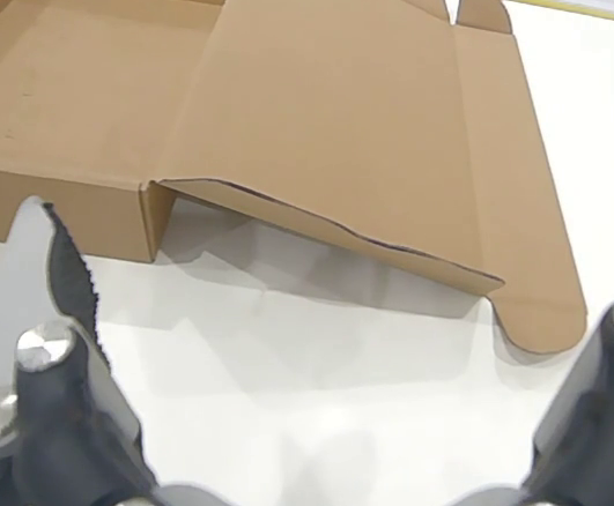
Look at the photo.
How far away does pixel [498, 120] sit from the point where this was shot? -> Estimated at 42.3 centimeters.
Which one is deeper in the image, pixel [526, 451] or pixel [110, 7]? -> Pixel [110, 7].
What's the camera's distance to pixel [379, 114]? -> 37.5 centimeters.
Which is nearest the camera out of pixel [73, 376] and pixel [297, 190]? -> Pixel [73, 376] is in front.
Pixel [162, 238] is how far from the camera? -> It's about 33.1 centimeters away.
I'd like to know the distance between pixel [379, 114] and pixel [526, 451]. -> 22.3 centimeters
